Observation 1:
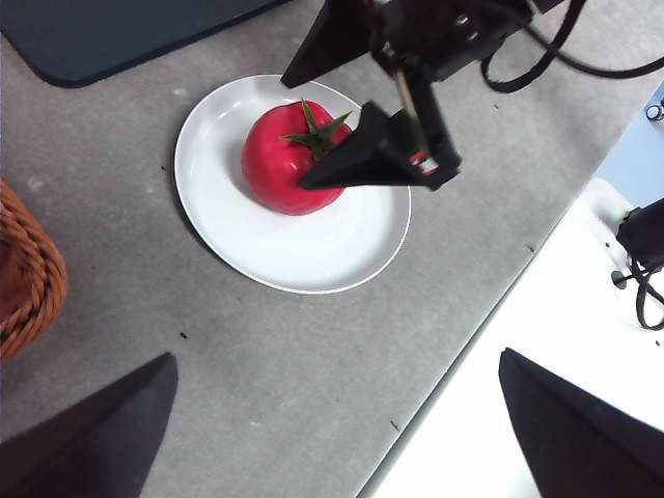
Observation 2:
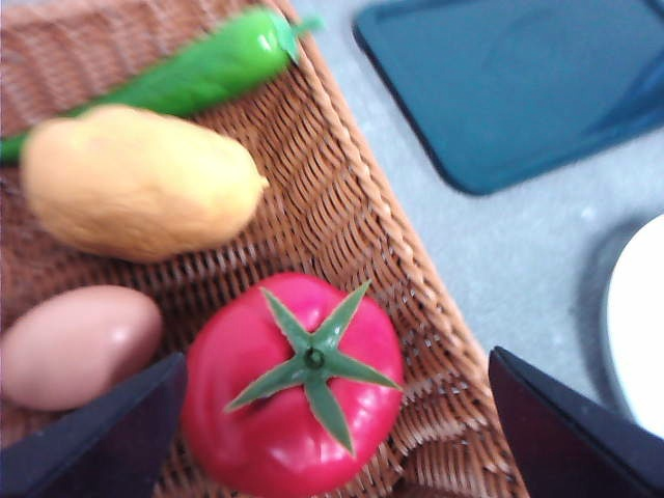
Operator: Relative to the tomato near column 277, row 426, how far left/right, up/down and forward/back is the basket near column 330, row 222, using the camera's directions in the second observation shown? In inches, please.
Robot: right: 0.6 inches / up: 2.7 inches / forward: 3.2 inches
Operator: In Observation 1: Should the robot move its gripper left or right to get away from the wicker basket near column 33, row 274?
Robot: right
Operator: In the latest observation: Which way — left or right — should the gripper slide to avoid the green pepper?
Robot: right
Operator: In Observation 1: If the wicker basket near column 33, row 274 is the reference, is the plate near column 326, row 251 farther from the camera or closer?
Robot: farther
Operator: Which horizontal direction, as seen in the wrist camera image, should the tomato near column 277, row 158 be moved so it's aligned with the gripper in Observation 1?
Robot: right
